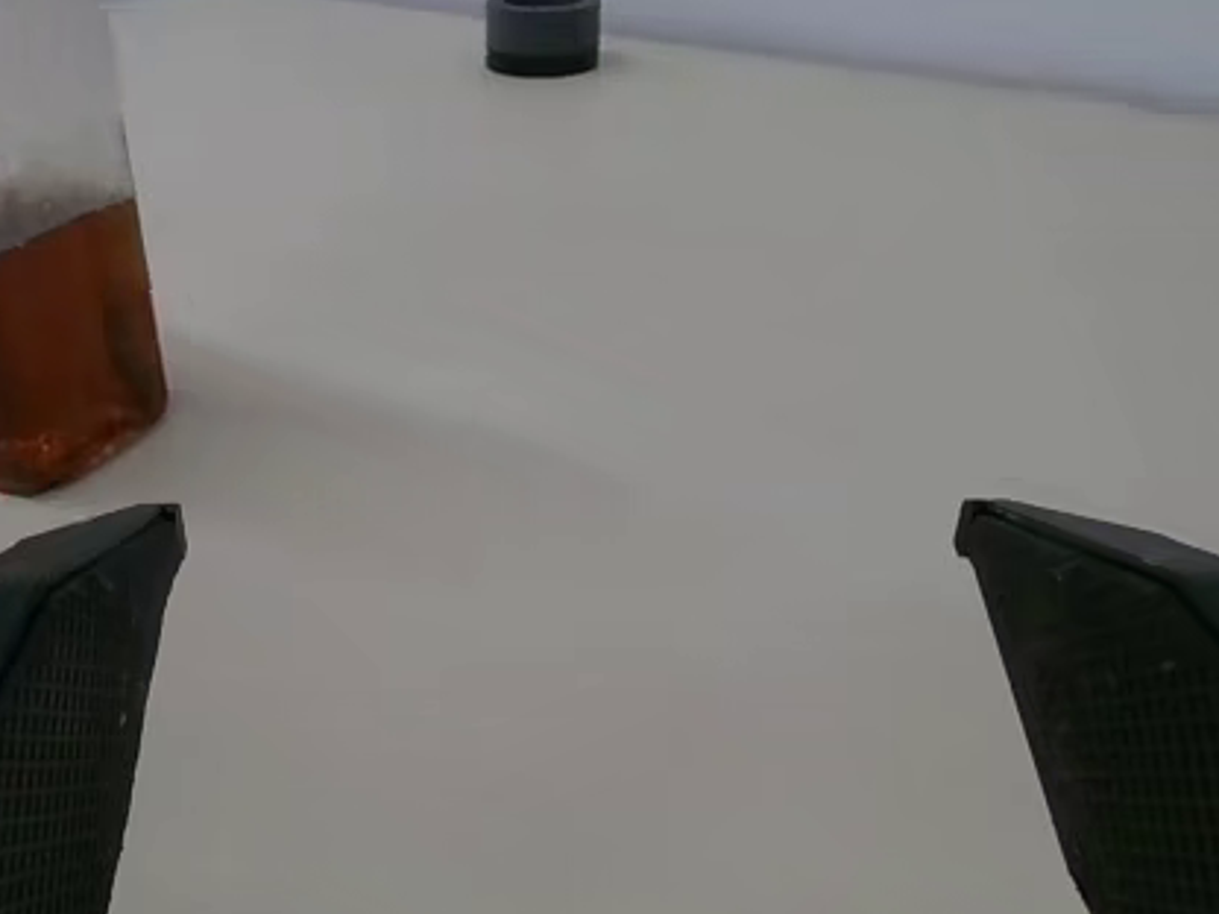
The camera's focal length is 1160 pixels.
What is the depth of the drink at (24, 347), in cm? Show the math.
True size ≈ 5.9 cm
Endpoints: (6, 251), (51, 487)
Size in the image = √((51 - 6)² + (487 - 251)²) = 240 px
Depth = focal length · true size / size in the image = 1160 · 5.9 / 240 = 28.5 cm
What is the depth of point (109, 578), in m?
0.08
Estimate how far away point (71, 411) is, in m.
0.28
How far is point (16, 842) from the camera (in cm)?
6.7
